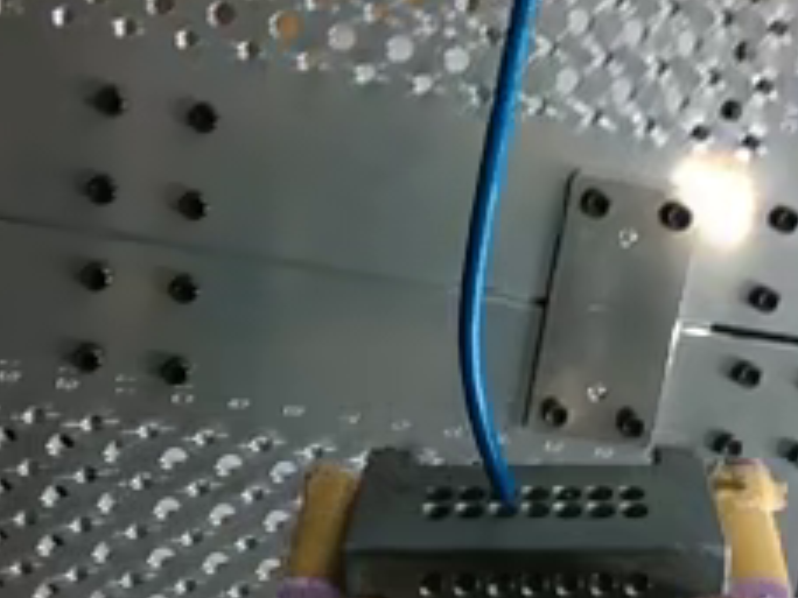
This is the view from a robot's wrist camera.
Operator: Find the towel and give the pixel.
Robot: I don't see any towel in this image.
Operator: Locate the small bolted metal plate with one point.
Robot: (610, 319)
